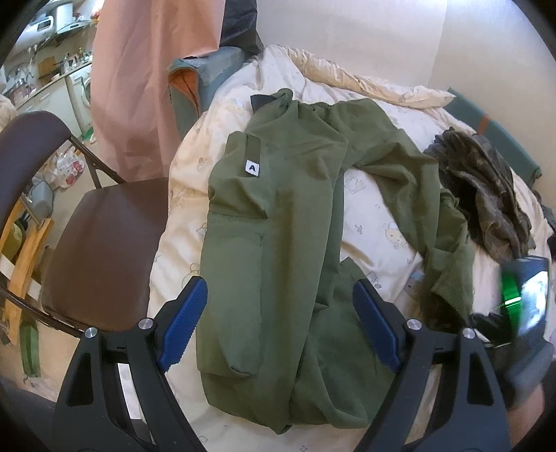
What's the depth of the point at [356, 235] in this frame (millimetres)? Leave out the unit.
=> 328
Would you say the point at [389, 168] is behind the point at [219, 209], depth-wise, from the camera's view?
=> Yes.
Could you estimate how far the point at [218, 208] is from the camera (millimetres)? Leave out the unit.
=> 283
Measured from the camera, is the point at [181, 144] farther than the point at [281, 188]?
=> Yes.
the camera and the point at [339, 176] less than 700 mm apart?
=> Yes.
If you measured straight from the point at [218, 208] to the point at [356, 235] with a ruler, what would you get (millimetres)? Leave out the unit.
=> 215
